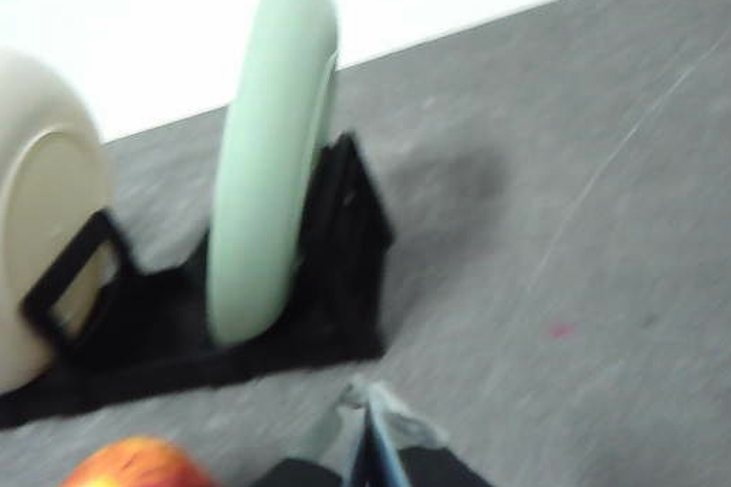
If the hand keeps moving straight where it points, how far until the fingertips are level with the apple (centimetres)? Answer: 6.7cm
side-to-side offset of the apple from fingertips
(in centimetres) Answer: 7.8cm to the left
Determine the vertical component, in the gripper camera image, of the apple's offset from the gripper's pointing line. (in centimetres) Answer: 7.3cm down
